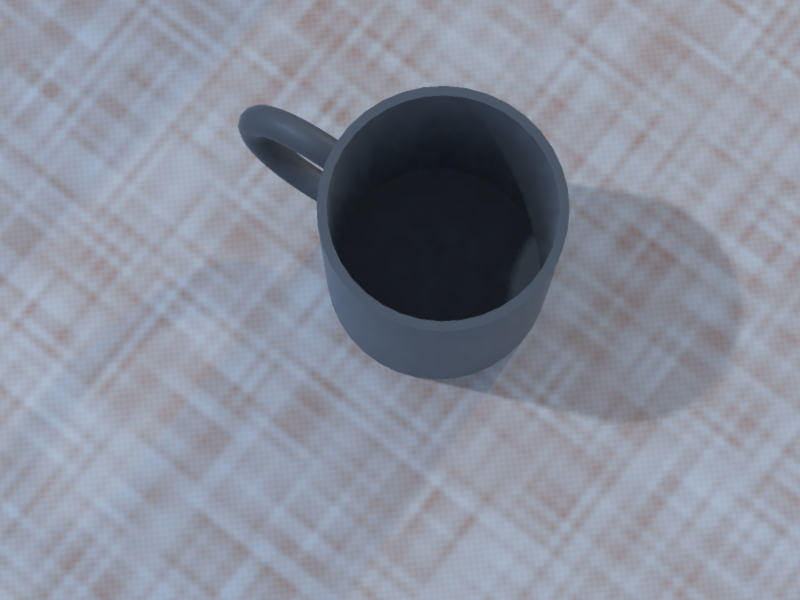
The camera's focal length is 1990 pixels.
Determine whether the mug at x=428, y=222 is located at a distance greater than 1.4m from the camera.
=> nope
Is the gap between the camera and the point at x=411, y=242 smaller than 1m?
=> yep
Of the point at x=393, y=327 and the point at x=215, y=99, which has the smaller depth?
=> point at x=393, y=327
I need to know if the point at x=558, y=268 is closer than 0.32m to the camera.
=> nope
